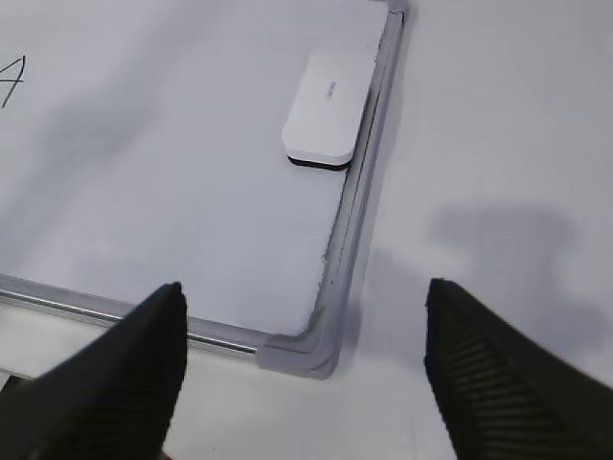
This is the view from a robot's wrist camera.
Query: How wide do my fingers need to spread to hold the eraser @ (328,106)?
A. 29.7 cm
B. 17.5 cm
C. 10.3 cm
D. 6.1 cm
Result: D.
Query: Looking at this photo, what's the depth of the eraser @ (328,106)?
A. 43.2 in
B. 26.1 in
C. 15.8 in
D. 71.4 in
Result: C.
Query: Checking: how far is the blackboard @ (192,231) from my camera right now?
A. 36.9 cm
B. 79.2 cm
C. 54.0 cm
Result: A.
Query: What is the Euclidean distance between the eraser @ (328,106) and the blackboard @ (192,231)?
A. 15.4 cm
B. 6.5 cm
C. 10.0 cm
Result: A.
